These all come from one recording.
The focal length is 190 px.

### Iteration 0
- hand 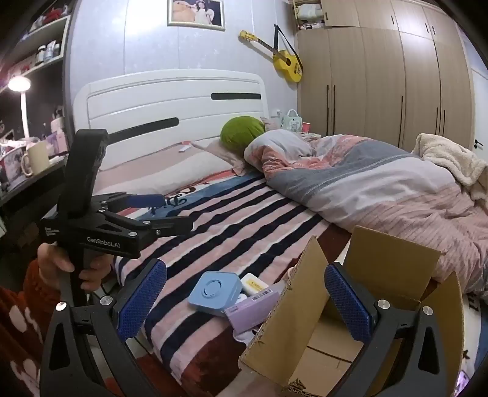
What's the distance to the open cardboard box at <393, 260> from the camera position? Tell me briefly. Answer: 0.160 m.

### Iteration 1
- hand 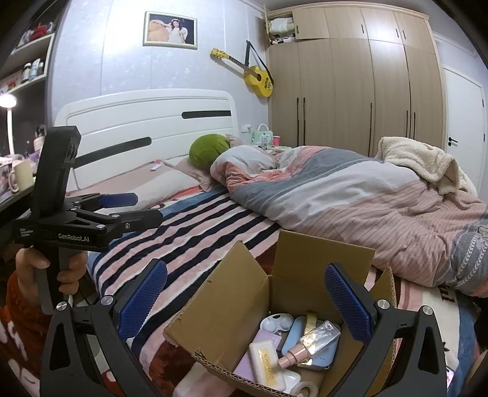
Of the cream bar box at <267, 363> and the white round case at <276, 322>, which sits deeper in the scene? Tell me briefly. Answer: That's the white round case.
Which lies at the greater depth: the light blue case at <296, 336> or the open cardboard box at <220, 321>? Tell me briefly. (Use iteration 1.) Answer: The light blue case is farther.
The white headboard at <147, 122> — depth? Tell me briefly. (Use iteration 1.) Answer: It's about 0.987 m away.
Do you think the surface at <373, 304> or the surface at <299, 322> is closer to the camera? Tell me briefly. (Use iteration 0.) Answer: The nearer one is the surface at <373, 304>.
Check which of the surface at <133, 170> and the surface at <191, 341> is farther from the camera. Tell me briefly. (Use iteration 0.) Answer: That would be the surface at <133, 170>.
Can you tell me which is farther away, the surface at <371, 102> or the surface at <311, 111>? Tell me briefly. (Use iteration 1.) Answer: It would be the surface at <311, 111>.
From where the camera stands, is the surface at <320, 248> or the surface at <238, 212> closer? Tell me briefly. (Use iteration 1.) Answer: That's the surface at <320, 248>.
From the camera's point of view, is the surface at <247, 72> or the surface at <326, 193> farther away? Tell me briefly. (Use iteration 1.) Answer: Probably the surface at <247, 72>.
